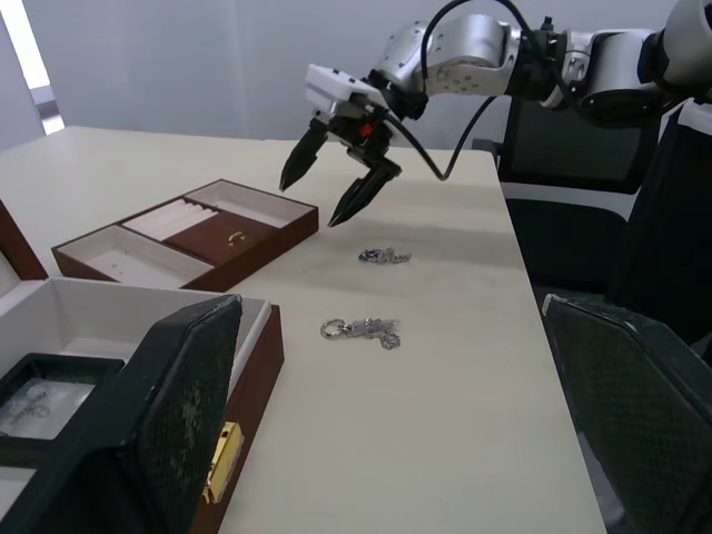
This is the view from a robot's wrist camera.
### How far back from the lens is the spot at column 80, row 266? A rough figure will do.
Somewhere near 37 cm.

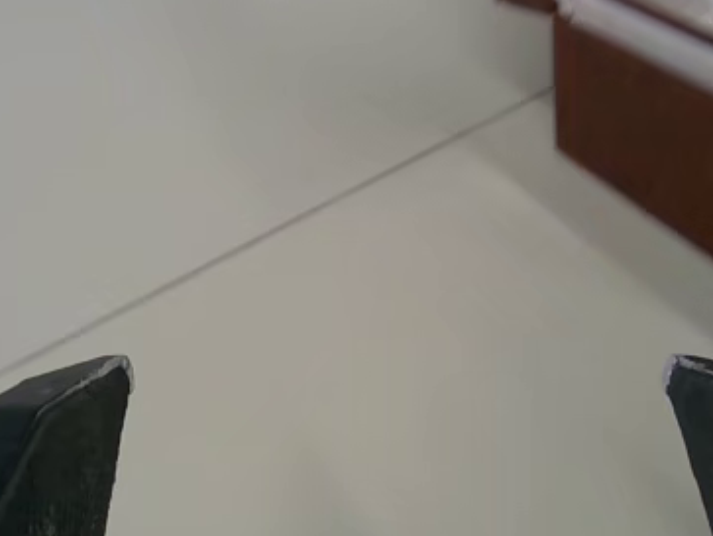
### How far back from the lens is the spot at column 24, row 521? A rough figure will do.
Somewhere near 6 cm.

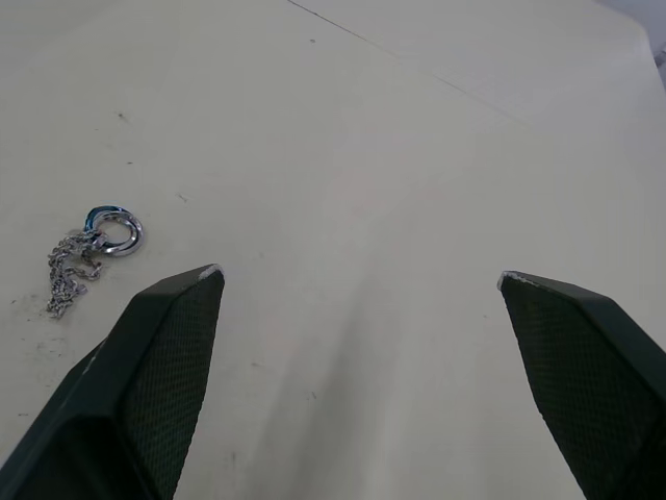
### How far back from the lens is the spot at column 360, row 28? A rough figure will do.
Somewhere near 28 cm.

